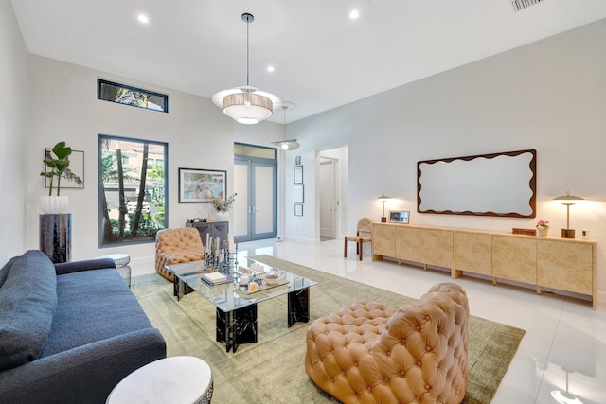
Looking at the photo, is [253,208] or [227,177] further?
[253,208]

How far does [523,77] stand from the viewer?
416 centimetres

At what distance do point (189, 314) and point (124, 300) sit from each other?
934 millimetres

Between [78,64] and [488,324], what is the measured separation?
284 inches

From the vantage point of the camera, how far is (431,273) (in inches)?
193

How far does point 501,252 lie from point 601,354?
5.80 feet

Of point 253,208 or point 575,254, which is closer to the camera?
point 575,254

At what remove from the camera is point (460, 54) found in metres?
4.41

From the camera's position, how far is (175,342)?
2.57 metres

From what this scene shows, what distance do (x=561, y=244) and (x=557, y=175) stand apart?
1.01 metres

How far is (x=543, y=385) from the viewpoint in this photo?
6.64 ft

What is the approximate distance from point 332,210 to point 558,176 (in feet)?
19.1

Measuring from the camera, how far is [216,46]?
13.7 feet

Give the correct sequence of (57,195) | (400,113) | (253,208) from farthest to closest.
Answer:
(253,208) → (400,113) → (57,195)

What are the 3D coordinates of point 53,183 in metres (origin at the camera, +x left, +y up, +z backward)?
(4.16, 0.32, -4.60)

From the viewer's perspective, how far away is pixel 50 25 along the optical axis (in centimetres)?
372

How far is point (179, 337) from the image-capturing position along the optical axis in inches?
105

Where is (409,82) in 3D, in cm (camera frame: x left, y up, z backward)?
(-212, 238, -550)

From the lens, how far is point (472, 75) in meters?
4.67

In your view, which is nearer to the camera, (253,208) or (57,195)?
(57,195)

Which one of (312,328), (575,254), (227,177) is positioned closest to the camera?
(312,328)

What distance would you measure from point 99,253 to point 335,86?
5.59 metres

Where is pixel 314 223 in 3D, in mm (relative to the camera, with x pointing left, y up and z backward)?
(-337, -621, -7852)
